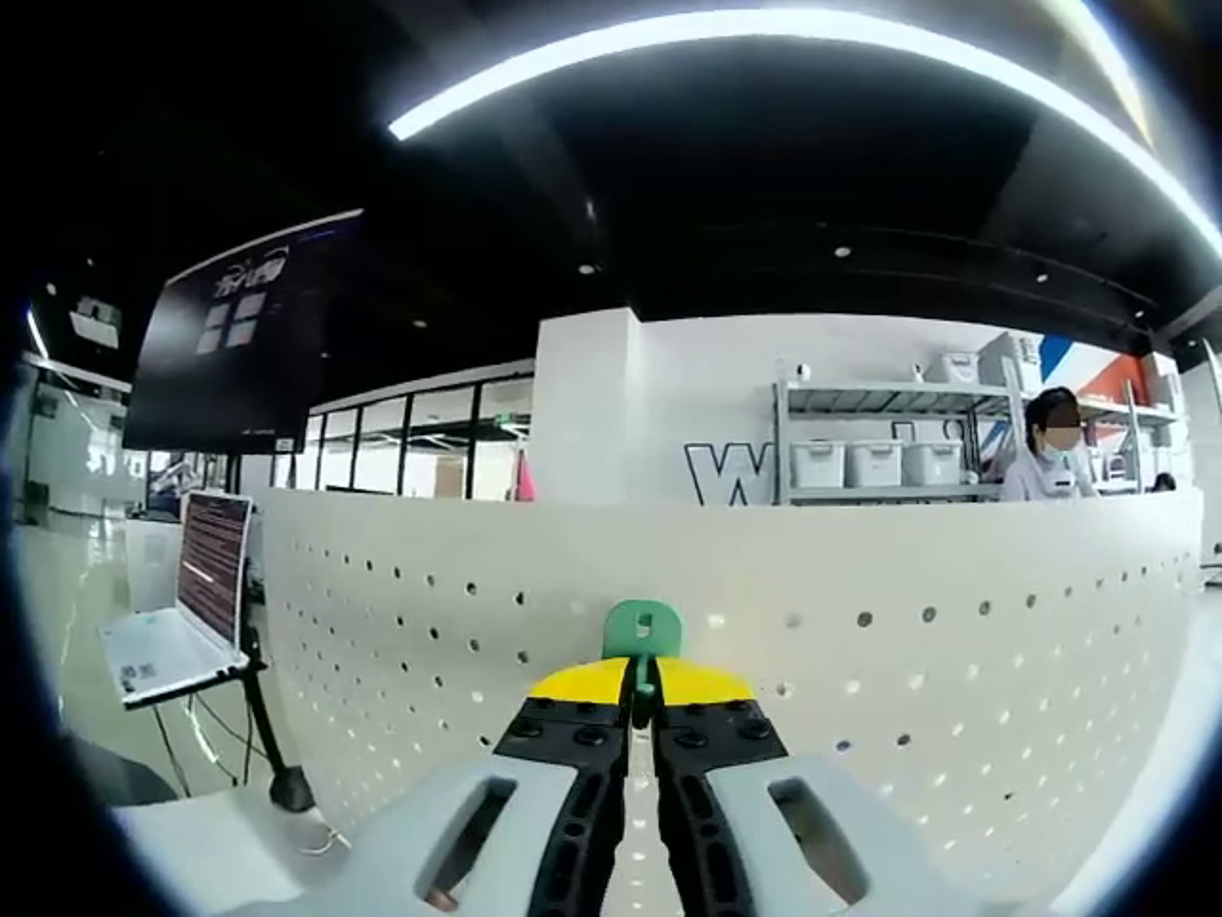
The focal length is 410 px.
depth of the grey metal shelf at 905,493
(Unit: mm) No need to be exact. Roughly 1765 mm.
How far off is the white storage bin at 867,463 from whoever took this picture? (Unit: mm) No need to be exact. Roughly 1814 mm.
